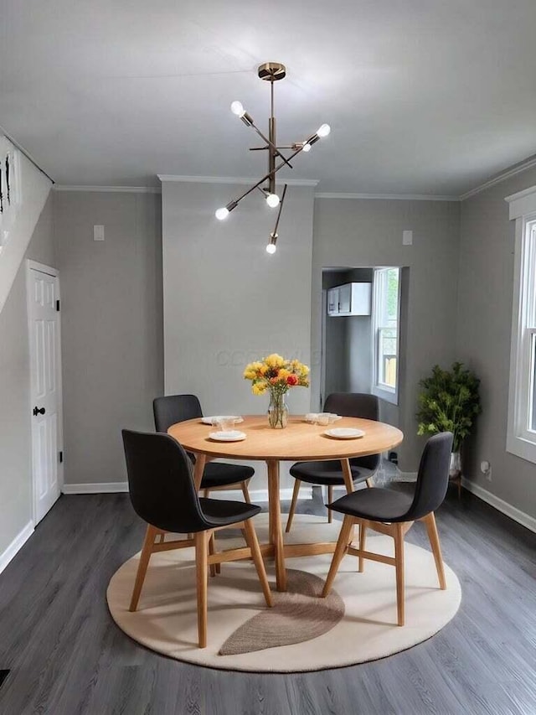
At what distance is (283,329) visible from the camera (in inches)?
163

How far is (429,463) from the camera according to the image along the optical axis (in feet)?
7.55

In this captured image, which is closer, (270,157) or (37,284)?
(270,157)

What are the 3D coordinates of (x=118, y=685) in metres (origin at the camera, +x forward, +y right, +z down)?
(2.01, -0.59, 1.29)

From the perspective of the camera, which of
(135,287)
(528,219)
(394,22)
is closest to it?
(394,22)

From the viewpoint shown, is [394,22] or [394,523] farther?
[394,523]

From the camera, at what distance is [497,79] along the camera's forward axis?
237cm

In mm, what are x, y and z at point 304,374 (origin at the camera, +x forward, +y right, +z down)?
(2959, 211, 97)

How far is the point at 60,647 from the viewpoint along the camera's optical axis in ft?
7.34

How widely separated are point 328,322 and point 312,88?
5.04 m

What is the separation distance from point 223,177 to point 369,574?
299 cm

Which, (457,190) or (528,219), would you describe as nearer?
(528,219)

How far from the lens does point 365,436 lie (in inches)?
109

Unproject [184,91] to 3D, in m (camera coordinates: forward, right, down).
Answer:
(2.47, -0.40, -1.29)

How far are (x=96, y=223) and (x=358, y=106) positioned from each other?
2.43 m

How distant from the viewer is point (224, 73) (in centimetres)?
230

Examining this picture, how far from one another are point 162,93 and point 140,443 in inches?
66.3

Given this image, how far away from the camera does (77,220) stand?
418cm

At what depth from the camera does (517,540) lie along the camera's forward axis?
3352mm

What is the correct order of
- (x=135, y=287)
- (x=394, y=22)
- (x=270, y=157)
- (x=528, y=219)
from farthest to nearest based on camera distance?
(x=135, y=287), (x=528, y=219), (x=270, y=157), (x=394, y=22)

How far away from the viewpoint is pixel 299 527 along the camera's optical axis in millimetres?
3537

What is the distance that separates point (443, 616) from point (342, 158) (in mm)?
2821

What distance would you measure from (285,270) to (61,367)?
2.01m
